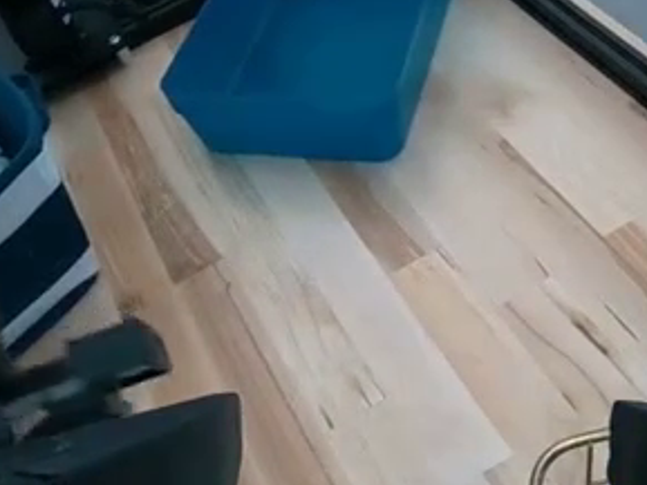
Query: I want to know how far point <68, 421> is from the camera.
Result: 28.4cm
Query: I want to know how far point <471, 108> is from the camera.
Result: 56.8cm
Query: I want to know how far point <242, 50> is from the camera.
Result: 66.3cm
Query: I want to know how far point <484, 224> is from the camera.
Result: 49.8cm
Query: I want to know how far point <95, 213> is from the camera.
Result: 59.7cm
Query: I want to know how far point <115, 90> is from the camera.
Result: 69.1cm
